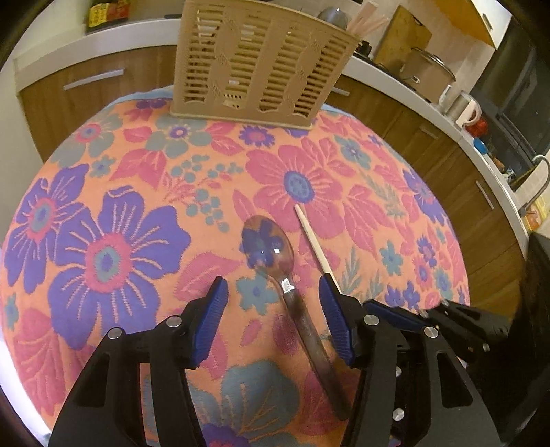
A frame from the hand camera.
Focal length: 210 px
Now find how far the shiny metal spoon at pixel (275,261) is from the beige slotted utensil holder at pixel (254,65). 7.4 inches
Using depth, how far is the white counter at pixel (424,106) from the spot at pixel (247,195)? 25.6 inches
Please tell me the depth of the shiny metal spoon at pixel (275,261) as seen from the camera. 5.8 inches
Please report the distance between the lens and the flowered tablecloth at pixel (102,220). 4.6 inches
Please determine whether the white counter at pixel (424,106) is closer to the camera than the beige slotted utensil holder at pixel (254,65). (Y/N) N
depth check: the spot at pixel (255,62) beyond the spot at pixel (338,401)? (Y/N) Y
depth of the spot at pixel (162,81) 10.9 inches
